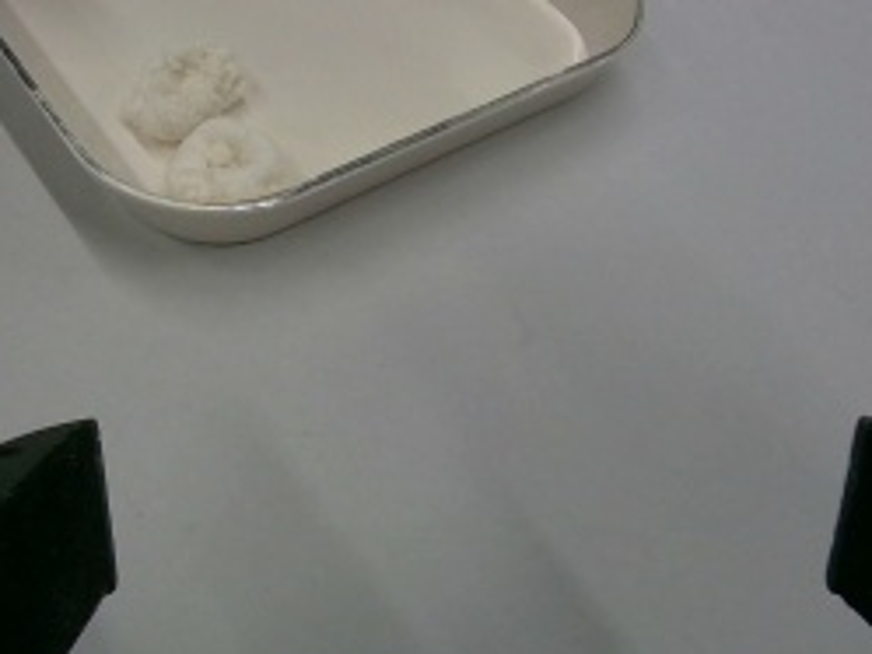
What does the white puff at (190, 85) measure lengthwise? [cm]
2.7
What's the camera's distance to the tray? [cm]
19.4
i need the depth for the white puff at (190, 85)
[cm]
16.5
